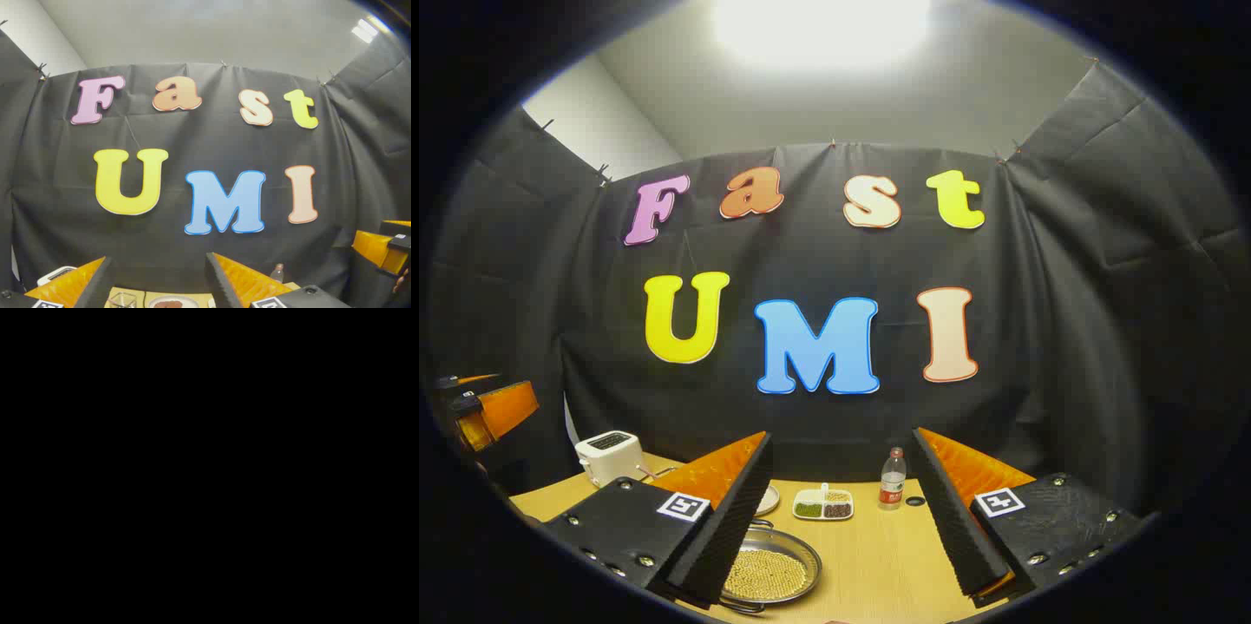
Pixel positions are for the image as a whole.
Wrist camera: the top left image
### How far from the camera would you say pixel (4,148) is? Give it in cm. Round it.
~63 centimetres.

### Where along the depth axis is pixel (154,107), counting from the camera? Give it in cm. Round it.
~109 centimetres.

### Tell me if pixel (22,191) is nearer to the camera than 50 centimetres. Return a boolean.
False

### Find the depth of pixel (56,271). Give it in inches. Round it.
~18 inches.

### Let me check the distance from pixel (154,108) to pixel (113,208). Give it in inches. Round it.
~26 inches.

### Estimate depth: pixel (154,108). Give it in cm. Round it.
~108 centimetres.

